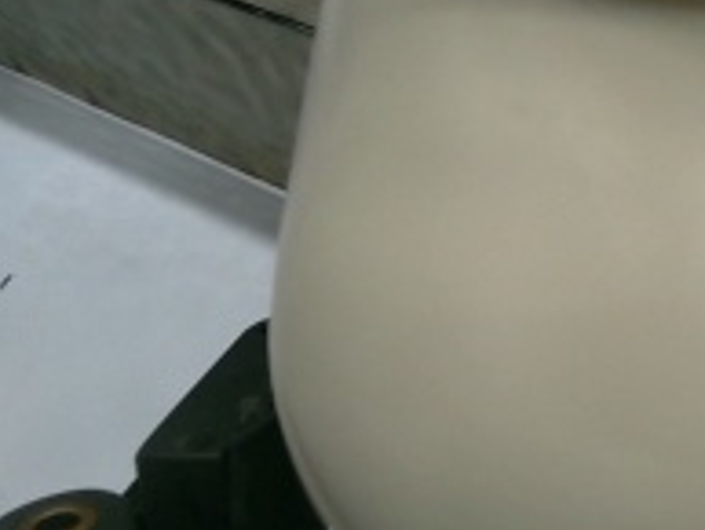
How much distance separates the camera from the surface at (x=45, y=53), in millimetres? From where the picture was taken, the surface at (x=45, y=53) is about 315 millimetres away.
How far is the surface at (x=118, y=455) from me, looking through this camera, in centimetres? The distance between the lens and the surface at (x=118, y=455) is 23.6 centimetres.
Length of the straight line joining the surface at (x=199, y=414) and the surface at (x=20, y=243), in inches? The real-world distance between the surface at (x=199, y=414) and the surface at (x=20, y=243) is approximately 9.0 inches.
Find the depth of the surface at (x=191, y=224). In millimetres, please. The surface at (x=191, y=224) sits 285 millimetres from the camera.
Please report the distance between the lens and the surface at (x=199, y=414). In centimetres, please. The estimated depth of the surface at (x=199, y=414) from the camera is 8.1 centimetres.
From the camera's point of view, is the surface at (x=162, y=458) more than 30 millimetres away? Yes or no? yes
